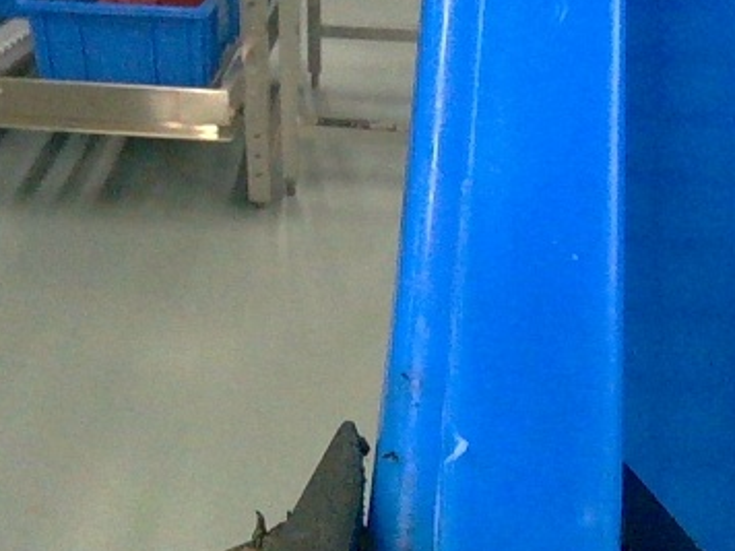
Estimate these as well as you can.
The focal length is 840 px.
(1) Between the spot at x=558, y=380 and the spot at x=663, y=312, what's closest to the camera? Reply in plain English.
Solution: When the spot at x=558, y=380 and the spot at x=663, y=312 are compared by distance to the camera, the closer is the spot at x=558, y=380.
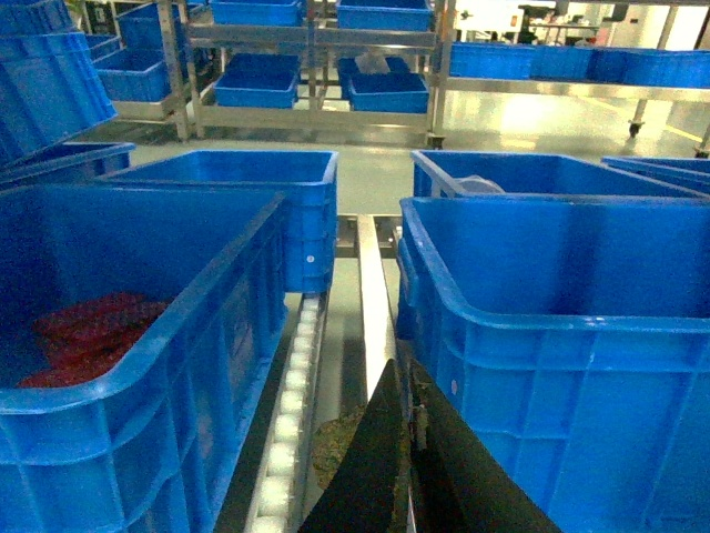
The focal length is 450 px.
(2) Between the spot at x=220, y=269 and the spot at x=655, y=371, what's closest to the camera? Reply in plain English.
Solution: When the spot at x=220, y=269 and the spot at x=655, y=371 are compared by distance to the camera, the closer is the spot at x=655, y=371.
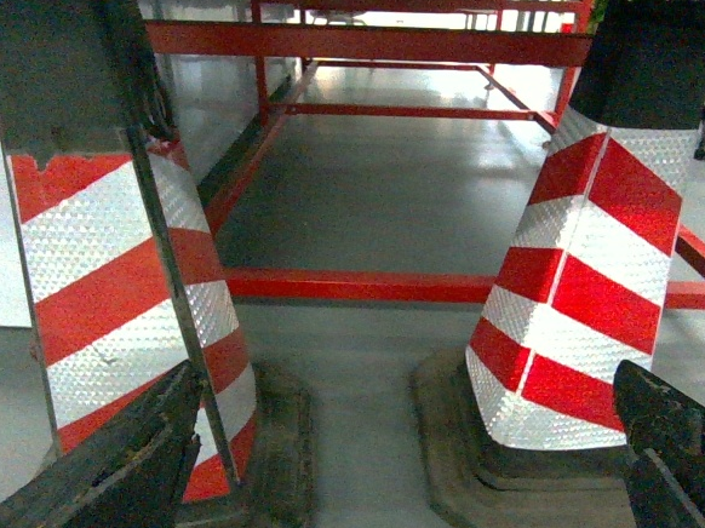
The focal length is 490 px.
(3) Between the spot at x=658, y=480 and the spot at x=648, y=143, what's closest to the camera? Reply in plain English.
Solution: When the spot at x=658, y=480 and the spot at x=648, y=143 are compared by distance to the camera, the closer is the spot at x=658, y=480.
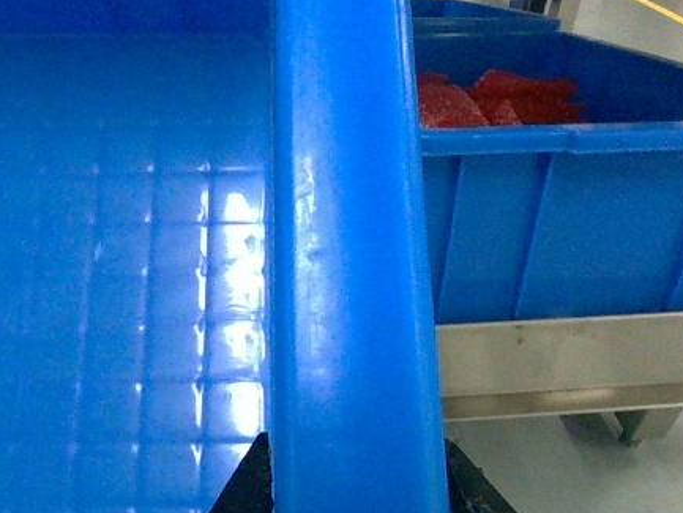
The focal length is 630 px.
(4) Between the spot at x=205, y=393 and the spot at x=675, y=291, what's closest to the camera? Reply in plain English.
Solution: When the spot at x=205, y=393 and the spot at x=675, y=291 are compared by distance to the camera, the closer is the spot at x=205, y=393.
